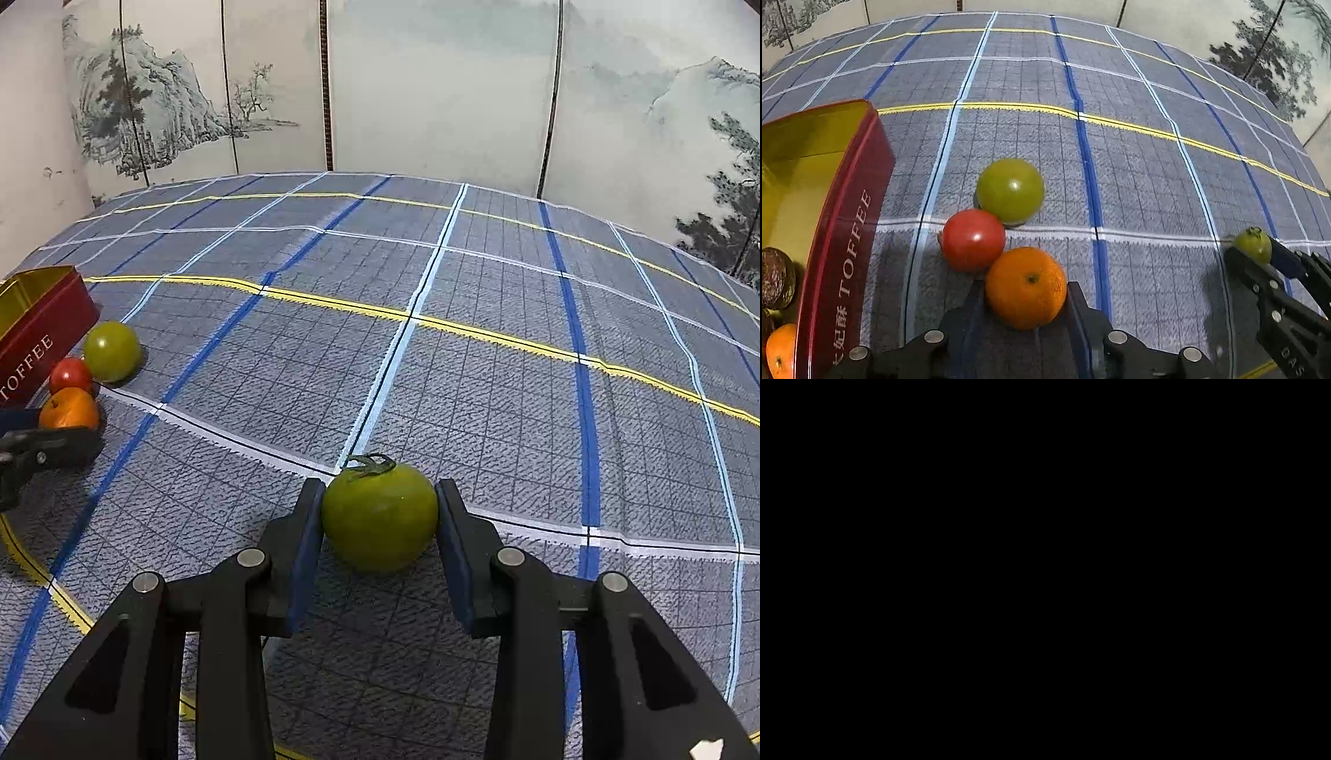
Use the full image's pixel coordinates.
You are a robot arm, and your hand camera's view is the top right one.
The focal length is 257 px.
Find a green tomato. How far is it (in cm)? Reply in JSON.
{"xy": [1011, 190], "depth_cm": 12.4}
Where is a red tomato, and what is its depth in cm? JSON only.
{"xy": [973, 239], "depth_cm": 11.5}
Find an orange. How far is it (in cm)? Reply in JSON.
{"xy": [1026, 287], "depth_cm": 10.2}
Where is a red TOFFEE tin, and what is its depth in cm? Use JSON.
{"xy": [844, 239], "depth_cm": 10.3}
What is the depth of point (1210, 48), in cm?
52.5
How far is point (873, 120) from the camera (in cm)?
12.5
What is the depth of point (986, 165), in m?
0.168
